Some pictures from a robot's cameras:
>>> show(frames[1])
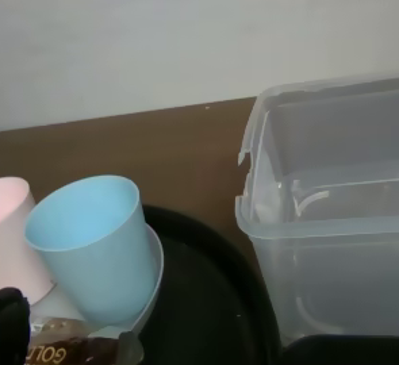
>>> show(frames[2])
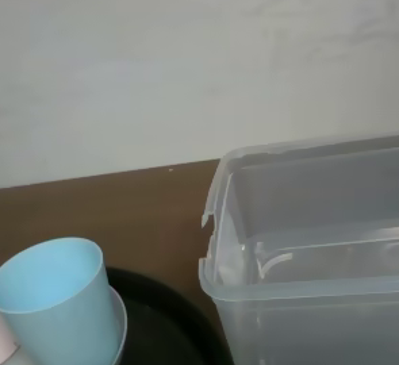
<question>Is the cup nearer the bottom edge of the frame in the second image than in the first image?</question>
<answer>Yes</answer>
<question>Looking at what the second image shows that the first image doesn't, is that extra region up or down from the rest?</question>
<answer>Up</answer>
